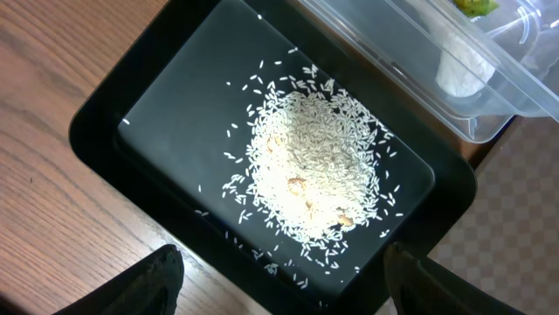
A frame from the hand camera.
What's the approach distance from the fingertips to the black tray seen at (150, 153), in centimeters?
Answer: 15.0 cm
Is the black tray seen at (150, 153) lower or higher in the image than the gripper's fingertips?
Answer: higher
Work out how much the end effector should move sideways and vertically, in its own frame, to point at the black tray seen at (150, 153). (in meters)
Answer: left by 0.113 m and down by 0.032 m
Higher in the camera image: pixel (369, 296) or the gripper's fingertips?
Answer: the gripper's fingertips
